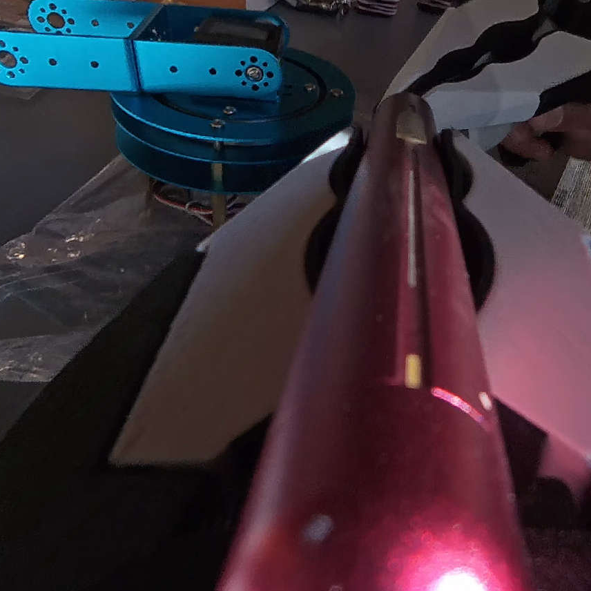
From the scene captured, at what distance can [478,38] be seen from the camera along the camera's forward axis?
21.1 centimetres

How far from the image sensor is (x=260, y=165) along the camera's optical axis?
0.842 feet

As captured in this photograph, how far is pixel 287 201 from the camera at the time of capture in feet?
0.346

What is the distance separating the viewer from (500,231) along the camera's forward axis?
9.2 centimetres

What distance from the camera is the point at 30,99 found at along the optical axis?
0.402m

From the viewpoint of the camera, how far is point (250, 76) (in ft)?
0.833

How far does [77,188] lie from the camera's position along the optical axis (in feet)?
1.098

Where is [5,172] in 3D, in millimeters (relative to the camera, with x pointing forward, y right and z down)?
(342, -156, -76)

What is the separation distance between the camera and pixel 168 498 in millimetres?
68

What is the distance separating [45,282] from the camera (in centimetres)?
28.2
